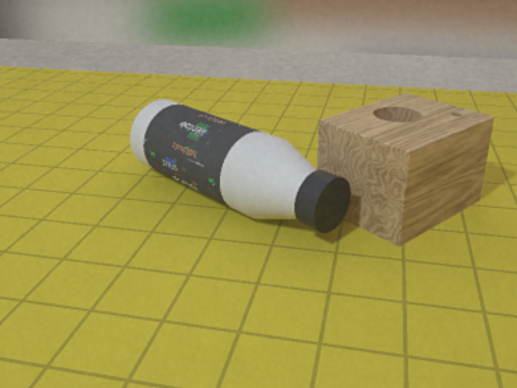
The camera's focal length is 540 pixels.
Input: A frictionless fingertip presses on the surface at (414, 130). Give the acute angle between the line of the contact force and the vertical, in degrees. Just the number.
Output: 0
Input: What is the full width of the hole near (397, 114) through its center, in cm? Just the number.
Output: 2.7
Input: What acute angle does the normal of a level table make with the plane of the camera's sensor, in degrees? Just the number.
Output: 27
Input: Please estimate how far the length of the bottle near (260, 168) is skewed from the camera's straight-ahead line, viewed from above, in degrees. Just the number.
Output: 45
